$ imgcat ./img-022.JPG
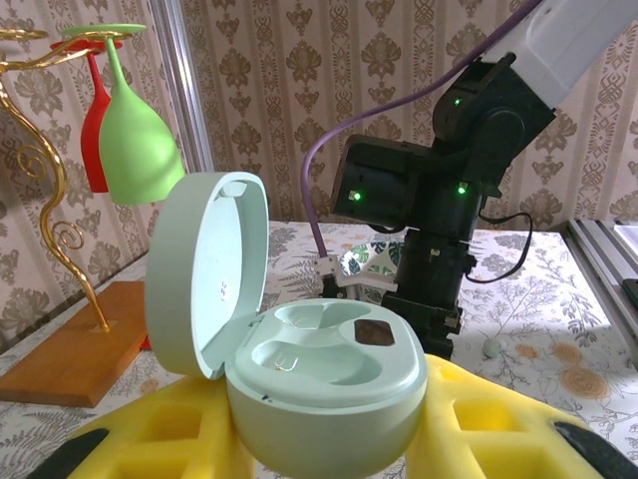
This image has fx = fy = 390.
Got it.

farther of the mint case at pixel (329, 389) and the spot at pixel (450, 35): spot at pixel (450, 35)
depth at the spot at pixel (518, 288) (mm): 511
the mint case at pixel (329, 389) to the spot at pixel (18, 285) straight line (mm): 601
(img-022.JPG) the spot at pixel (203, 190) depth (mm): 84
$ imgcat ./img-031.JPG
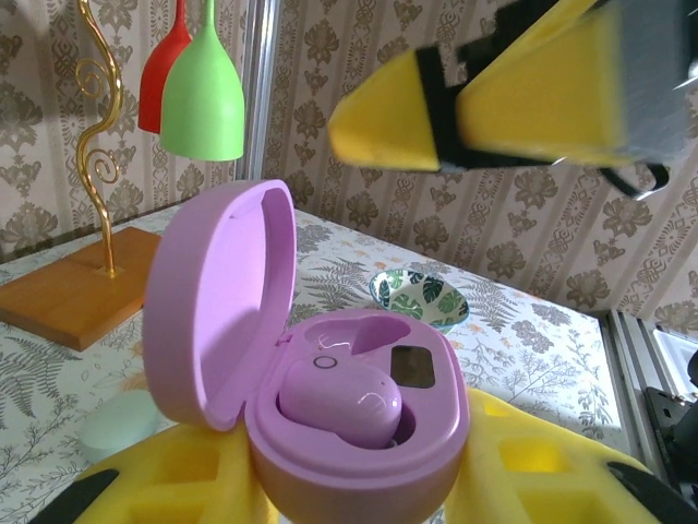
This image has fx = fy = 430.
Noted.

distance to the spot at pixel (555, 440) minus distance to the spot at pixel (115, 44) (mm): -478
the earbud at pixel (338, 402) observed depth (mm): 66
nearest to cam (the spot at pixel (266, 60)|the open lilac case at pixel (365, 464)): open lilac case at pixel (365, 464)
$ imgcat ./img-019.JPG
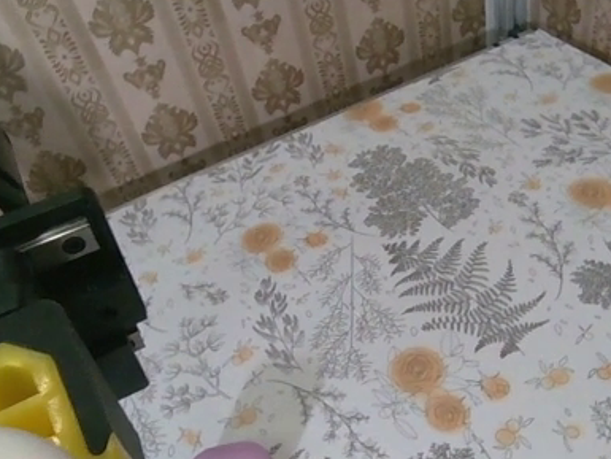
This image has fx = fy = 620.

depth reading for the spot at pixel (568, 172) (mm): 573
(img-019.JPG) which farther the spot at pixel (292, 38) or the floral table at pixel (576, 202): spot at pixel (292, 38)
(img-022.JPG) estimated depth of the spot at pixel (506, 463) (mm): 61
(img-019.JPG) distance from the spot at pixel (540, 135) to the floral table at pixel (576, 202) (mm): 106
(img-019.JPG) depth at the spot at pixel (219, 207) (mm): 652
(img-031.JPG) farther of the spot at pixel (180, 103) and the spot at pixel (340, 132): spot at pixel (180, 103)
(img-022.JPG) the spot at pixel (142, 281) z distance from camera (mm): 578
